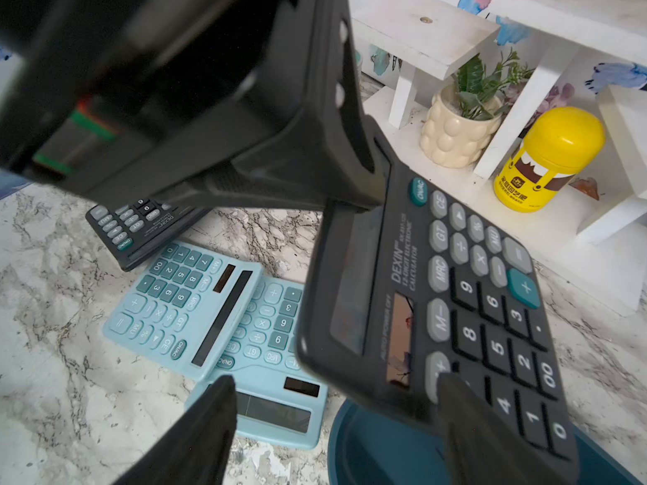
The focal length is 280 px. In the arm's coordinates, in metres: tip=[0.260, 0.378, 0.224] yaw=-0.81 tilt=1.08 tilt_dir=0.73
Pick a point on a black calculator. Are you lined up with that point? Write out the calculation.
Black calculator: pixel (135, 229)
Spot straight below the gripper: (332, 393)
Offset right in the picture ≈ -0.229 m
Offset up in the picture ≈ 0.182 m
Picture right, in the arm's axes = (cos(yaw), sin(yaw)) = (cos(-0.81), sin(-0.81)) = (0.689, -0.724)
Picture up, in the arm's axes = (-sin(yaw), cos(yaw)) = (0.724, 0.689)
Move = offset right · picture right + offset up · picture up = -0.229 · (0.689, -0.724) + 0.182 · (0.724, 0.689) = (-0.026, 0.291) m
Goal = tip + move = (0.260, 0.378) + (-0.026, 0.291) = (0.234, 0.669) m
Distance to move = √((-0.026)² + 0.291²) = 0.292 m
Lined up (within 0.02 m)? 0.292 ≥ 0.02, so no
